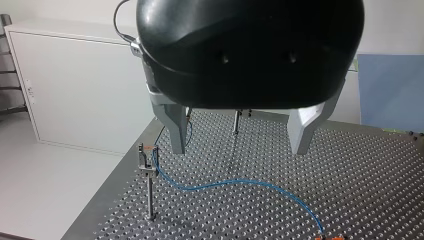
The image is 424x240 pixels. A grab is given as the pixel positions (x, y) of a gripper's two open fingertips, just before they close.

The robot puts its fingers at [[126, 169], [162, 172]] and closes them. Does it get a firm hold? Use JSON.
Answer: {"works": false, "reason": "misses"}

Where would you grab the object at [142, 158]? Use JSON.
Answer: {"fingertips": [[125, 161], [172, 160]]}

